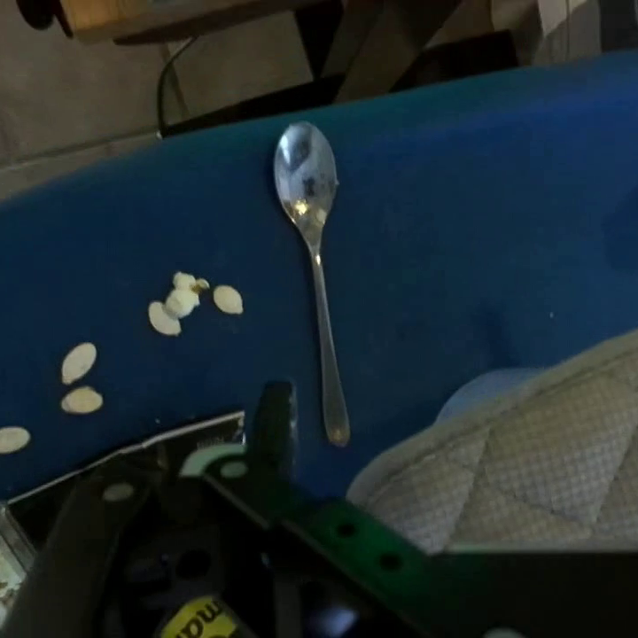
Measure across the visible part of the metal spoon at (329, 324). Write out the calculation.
True size ≈ 17.5 cm
Edges: (296, 123), (349, 440)
Size in the image = √((349 - 296)² + (440 - 123)²) = 321 px
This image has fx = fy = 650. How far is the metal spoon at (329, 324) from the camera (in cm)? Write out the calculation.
Depth = focal length · true size / size in the image = 650 · 17.5 / 321 = 35.4 cm
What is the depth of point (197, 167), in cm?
34.2
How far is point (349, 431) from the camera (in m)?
0.365
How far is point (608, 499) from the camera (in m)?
0.256
